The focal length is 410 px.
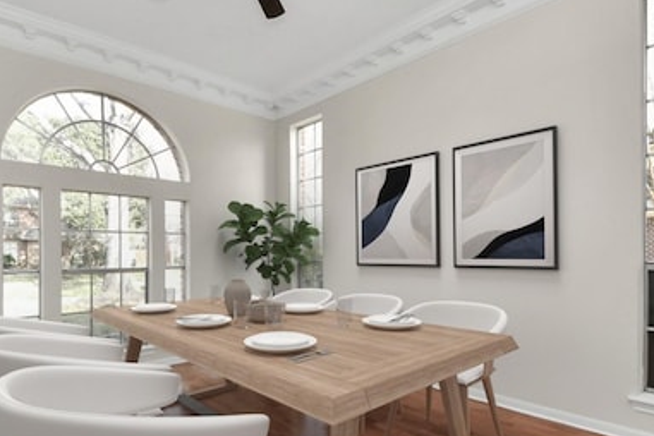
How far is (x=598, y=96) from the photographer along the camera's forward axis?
263cm

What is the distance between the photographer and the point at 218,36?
12.7 feet

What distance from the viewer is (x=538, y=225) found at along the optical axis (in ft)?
9.20

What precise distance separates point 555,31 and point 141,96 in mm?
3614

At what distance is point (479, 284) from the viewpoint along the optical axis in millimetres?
3132

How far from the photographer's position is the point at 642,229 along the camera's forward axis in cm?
241

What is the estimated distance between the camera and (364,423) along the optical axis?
103 inches

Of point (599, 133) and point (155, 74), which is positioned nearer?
point (599, 133)

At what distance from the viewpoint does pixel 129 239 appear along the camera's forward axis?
409 cm

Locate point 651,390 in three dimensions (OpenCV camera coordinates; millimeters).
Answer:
(1943, 1043, 2354)

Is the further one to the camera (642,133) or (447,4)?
(447,4)

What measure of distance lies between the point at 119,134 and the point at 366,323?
3.32 m

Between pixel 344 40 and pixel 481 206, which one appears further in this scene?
pixel 344 40

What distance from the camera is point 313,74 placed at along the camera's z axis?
4.55 m

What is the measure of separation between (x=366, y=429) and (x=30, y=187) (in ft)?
11.0

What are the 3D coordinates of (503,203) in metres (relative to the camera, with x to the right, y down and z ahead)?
(1.29, -0.09, 2.99)

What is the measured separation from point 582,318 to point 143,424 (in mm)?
2717

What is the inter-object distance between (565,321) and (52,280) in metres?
4.06

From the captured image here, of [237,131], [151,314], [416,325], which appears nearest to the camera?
[416,325]

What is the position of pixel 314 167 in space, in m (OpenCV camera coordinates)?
(-0.15, -0.58, 4.93)

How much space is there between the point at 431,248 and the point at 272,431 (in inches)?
74.8

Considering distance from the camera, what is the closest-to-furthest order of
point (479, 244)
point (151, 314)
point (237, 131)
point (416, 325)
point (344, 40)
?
point (416, 325)
point (151, 314)
point (479, 244)
point (344, 40)
point (237, 131)

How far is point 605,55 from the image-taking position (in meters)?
2.64
